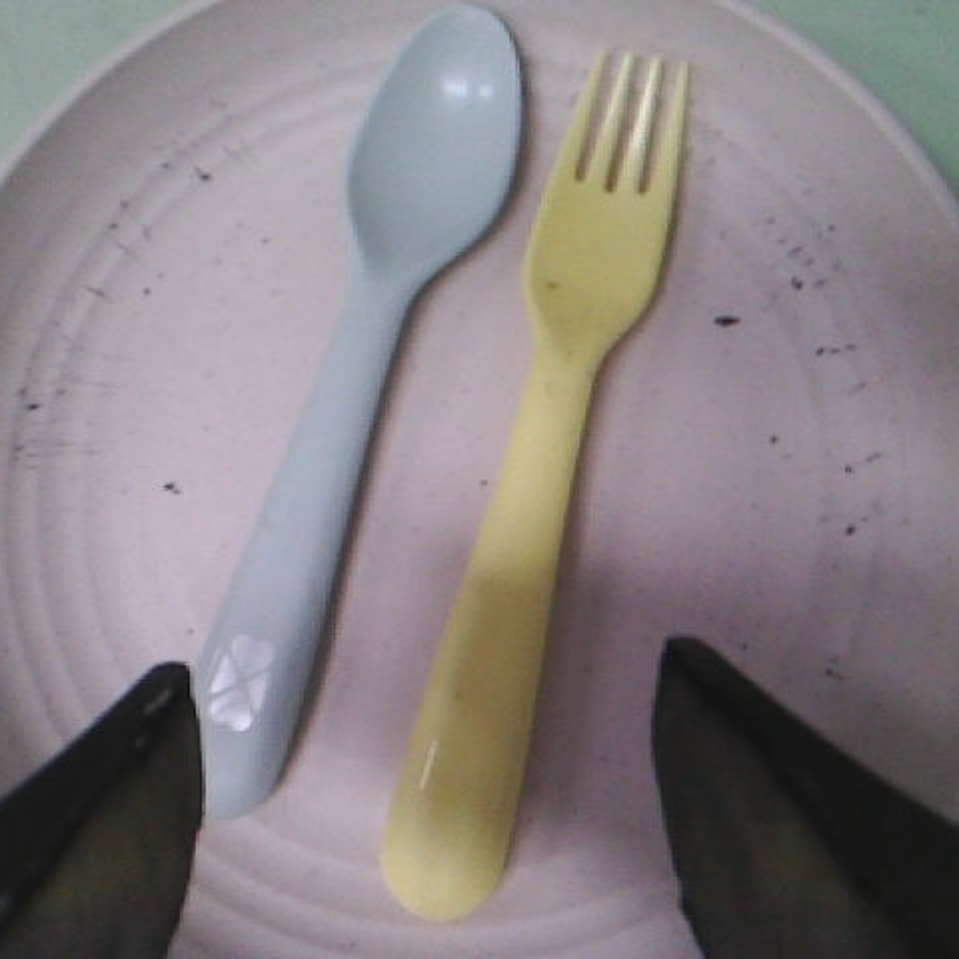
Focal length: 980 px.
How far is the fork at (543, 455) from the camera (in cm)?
17.8
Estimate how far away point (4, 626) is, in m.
0.18
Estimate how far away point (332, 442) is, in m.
0.19
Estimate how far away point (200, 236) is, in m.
0.20
